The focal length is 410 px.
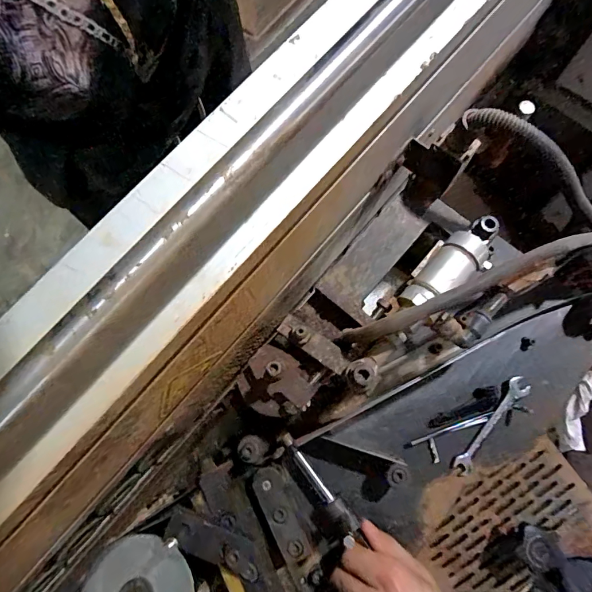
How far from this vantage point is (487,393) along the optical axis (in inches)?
17.00

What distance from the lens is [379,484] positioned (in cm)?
41.6

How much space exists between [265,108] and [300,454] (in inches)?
12.34

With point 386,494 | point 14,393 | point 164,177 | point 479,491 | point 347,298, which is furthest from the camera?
point 479,491

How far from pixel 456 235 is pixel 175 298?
0.25 m

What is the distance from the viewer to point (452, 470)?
0.42m

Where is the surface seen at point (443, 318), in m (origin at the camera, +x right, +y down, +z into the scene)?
(0.121, 0.018, 0.332)

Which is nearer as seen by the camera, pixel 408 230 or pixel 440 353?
pixel 408 230

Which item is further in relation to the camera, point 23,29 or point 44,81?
point 44,81

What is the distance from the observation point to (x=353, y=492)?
41.6 cm

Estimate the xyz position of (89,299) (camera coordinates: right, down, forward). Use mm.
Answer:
(-88, 1, 172)

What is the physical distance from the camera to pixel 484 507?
0.47m

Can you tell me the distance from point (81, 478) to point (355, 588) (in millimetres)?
248

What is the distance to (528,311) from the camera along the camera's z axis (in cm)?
45.7

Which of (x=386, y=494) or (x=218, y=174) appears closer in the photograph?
(x=218, y=174)

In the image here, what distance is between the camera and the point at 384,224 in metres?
0.38

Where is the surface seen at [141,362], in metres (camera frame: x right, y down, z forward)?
(-0.081, 0.035, 0.212)

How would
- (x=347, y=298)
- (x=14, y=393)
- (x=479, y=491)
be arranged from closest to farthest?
1. (x=14, y=393)
2. (x=347, y=298)
3. (x=479, y=491)

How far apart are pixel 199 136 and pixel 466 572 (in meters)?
0.52

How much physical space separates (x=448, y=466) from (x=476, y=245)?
230 millimetres

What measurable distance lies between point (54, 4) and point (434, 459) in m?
0.49

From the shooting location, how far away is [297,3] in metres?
1.52

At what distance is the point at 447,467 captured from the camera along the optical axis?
1.368 feet
